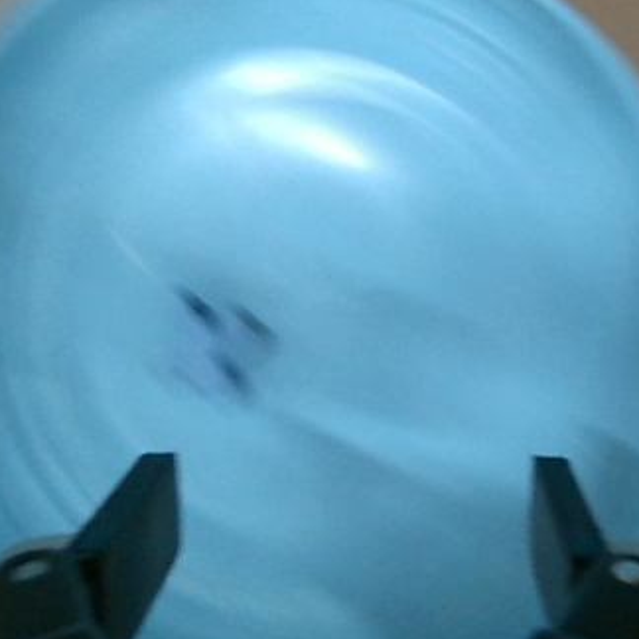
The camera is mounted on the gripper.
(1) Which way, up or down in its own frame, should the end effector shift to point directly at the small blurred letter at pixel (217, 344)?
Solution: up
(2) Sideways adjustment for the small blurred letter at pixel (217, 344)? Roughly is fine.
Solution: 0.04 meters to the left
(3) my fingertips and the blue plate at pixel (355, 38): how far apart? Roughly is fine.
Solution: approximately 0.11 meters
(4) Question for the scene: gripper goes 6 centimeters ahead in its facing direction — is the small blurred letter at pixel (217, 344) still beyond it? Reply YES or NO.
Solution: NO
